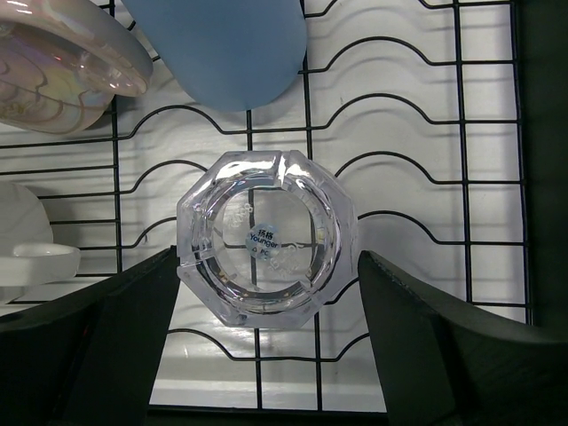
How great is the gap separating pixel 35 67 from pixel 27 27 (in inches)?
0.90

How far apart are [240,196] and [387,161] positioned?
136 mm

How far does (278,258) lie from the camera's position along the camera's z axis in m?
0.13

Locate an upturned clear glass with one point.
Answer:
(267, 238)

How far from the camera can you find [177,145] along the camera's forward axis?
244 millimetres

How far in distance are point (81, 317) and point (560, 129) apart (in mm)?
216

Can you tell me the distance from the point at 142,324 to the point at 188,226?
35 mm

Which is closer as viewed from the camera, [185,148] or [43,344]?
[43,344]

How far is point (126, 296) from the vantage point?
0.10m

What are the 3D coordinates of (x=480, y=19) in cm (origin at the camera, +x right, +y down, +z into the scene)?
(12.8, -12.6, 22.2)

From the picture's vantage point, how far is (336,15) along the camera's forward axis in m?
0.23

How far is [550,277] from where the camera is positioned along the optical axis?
0.18 metres

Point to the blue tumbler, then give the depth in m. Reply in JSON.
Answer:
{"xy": [223, 45], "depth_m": 0.150}

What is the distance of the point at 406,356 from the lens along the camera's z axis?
0.09 m

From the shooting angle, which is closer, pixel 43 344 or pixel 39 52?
pixel 43 344

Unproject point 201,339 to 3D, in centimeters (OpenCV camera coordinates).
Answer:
(-5.7, 8.7, 24.1)

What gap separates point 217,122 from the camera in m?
0.24

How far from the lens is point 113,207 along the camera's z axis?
0.814 ft

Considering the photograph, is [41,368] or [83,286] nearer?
[41,368]
